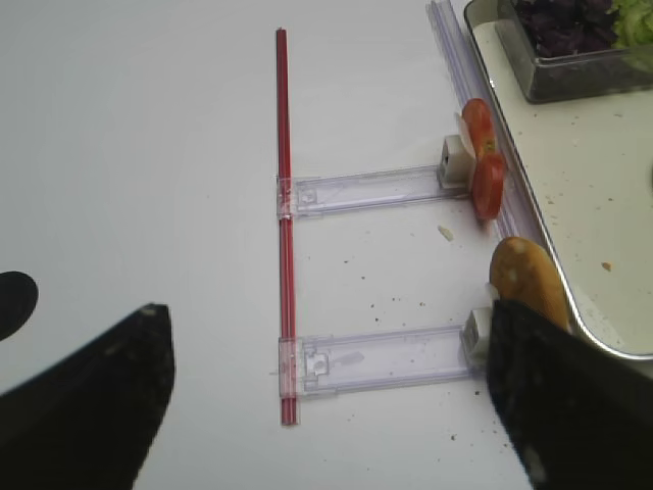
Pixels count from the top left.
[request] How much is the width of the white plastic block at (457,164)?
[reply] Approx. 24 mm.
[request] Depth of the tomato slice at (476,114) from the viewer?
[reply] Approx. 363 mm.
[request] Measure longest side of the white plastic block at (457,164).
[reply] Approx. 40 mm.
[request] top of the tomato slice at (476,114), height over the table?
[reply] Approx. 57 mm.
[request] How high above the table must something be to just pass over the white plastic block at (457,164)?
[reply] Approx. 46 mm.
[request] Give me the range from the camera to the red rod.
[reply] Approx. 318 mm.
